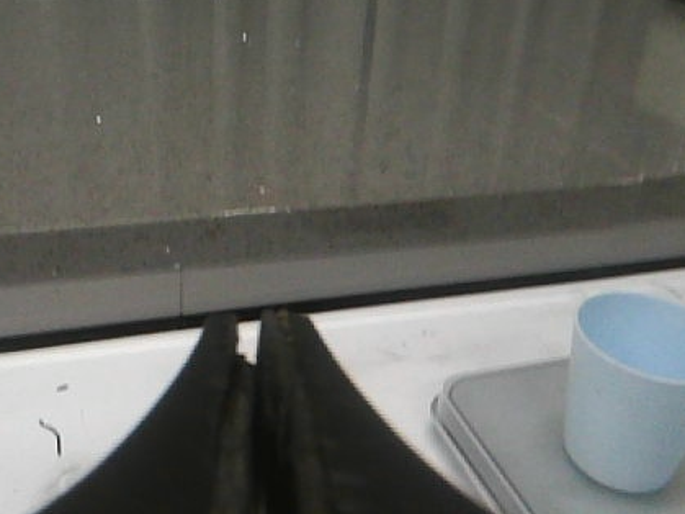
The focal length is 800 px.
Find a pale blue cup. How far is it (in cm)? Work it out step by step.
Position in the image: (623, 429)
Endpoints: (587, 474), (673, 303)
Apparent span = √((673 − 587)² + (474 − 303)²) = 191 px
True span ≈ 10.3 cm
Distance from the camera = focal length × true span ÷ apparent span = 800 × 10.3 ÷ 191 = 43.1 cm
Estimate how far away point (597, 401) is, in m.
0.41
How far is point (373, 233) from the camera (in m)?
0.60
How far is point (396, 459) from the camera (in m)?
0.08
